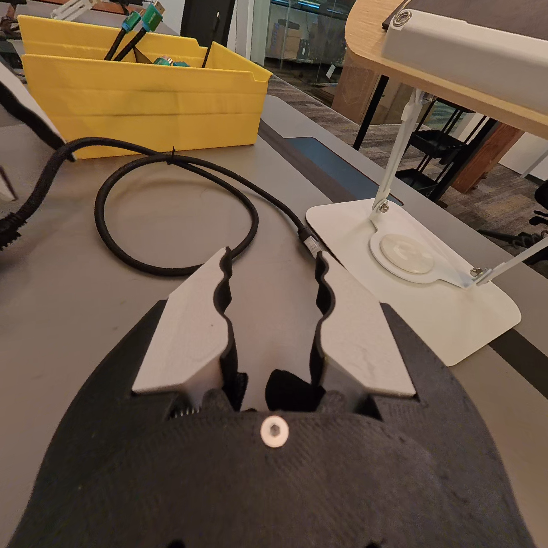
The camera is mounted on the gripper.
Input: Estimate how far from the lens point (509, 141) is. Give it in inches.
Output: 69.7
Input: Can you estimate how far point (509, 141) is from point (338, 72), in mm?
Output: 3579
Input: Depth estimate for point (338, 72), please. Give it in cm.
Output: 413.4
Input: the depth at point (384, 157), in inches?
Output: 93.4
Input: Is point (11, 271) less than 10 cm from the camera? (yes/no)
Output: No
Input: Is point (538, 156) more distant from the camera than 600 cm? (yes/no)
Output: No
